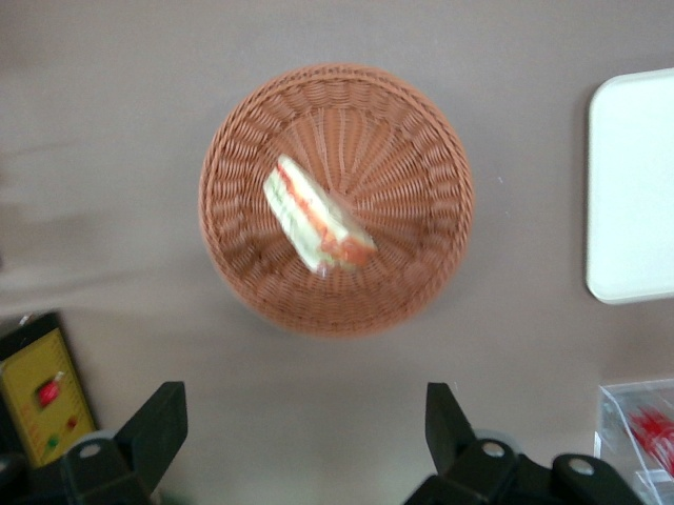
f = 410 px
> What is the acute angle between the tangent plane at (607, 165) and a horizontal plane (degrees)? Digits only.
1
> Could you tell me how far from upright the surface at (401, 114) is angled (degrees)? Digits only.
36
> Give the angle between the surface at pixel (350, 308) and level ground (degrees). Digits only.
53
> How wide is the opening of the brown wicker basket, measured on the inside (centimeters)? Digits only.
27
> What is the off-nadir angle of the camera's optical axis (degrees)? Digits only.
13
